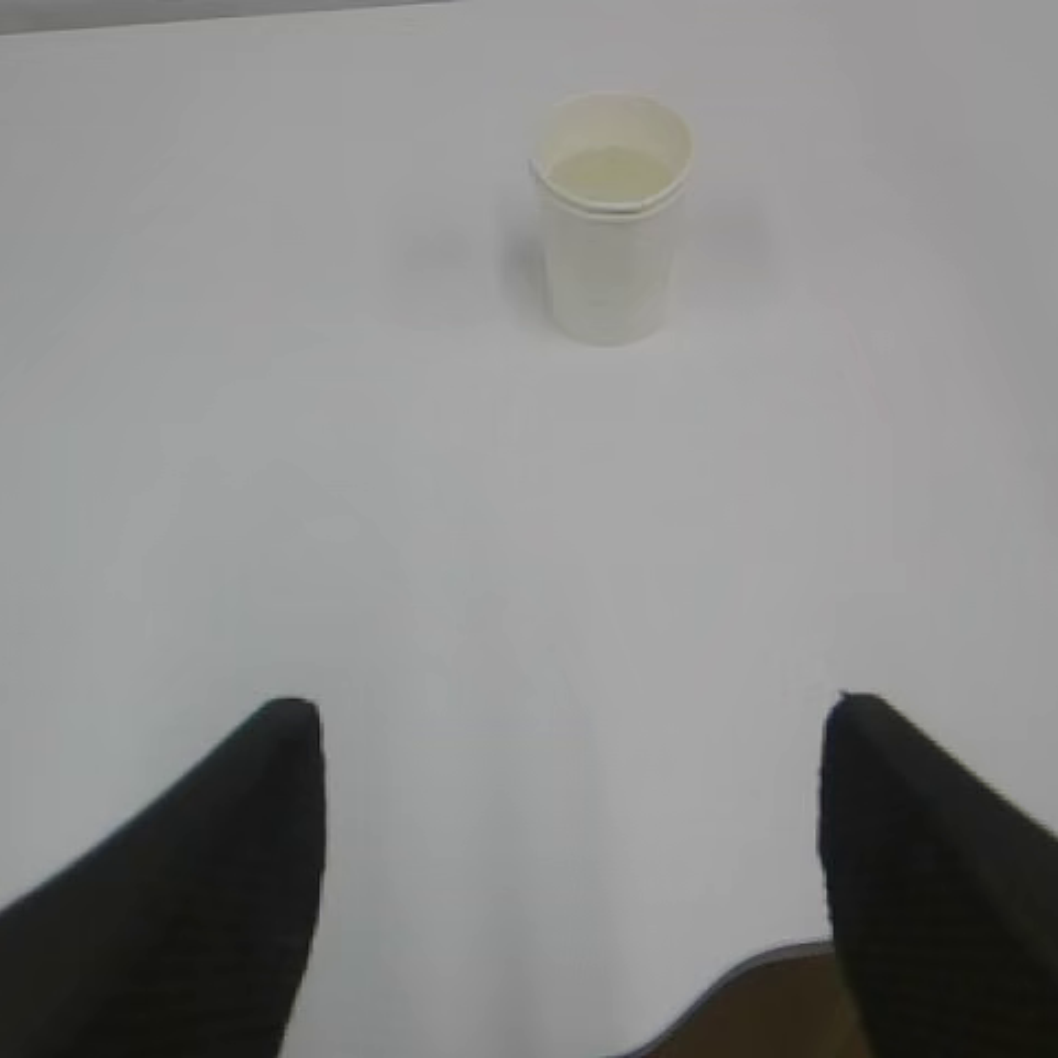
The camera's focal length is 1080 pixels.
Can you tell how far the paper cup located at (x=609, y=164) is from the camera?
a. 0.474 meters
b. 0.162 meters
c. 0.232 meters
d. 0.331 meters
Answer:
a. 0.474 meters
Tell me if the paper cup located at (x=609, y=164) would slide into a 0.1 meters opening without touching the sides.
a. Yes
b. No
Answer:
a. Yes
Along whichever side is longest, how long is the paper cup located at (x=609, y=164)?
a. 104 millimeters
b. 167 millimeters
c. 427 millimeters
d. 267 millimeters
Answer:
a. 104 millimeters
